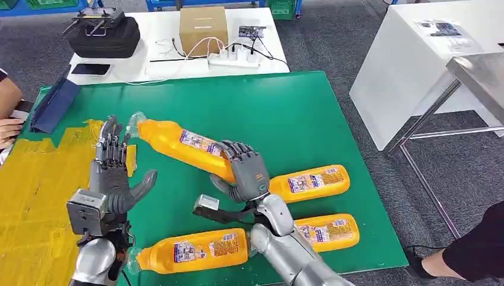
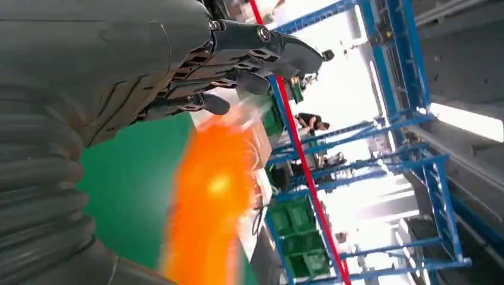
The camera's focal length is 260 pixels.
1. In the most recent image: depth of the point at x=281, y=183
The point at x=281, y=183 sits about 8.3 ft away.
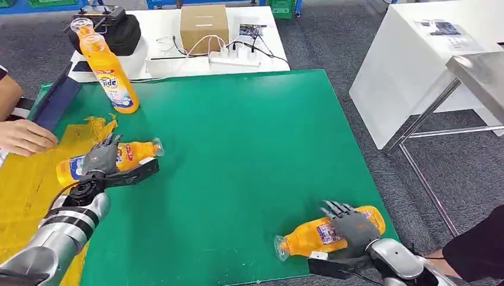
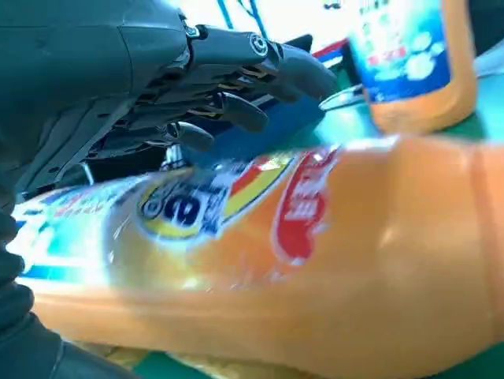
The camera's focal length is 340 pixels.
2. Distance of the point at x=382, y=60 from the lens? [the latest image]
Estimated at 0.9 ft.
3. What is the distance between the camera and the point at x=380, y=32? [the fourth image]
0.9 ft or so.
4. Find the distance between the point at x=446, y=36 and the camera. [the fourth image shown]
That's 0.9 ft.
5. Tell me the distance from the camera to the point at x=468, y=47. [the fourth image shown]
About 0.9 ft.
